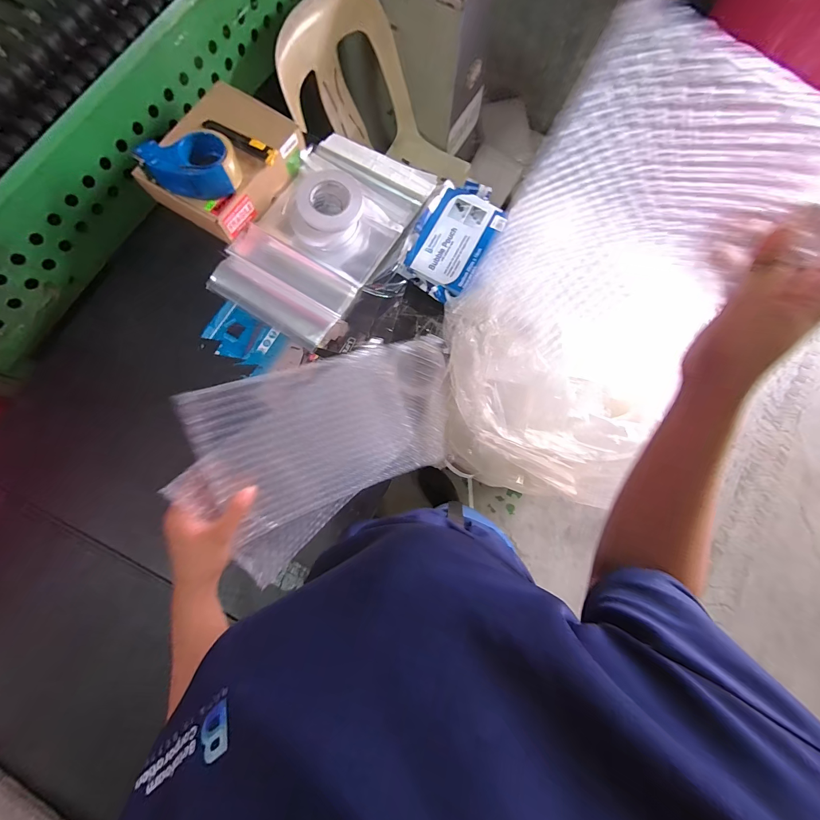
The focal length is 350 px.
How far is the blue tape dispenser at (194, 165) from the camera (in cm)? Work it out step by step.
Endpoints: (138, 165), (239, 165)
True span ≈ 18.6 cm
Apparent span = 239 - 138 = 101 px
Distance = focal length · true span / apparent span = 350 · 18.6 / 101 = 64.5 cm
